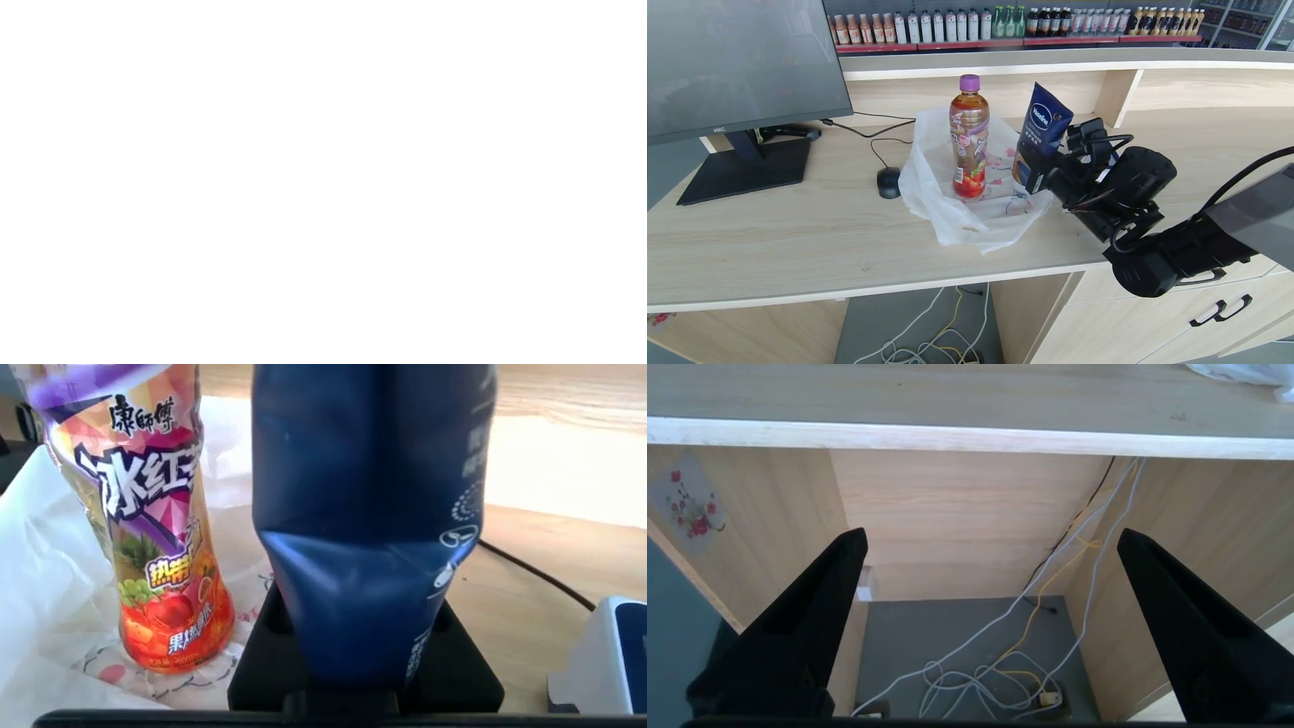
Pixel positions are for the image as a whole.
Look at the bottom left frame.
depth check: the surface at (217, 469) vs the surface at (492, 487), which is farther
The surface at (492, 487).

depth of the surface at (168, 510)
Approx. 15.4 centimetres.

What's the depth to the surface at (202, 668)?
Approx. 21.5 centimetres.

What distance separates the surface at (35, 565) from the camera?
Approx. 19.4 centimetres.

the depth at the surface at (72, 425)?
Approx. 12.4 centimetres.

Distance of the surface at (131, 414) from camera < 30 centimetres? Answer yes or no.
Yes.

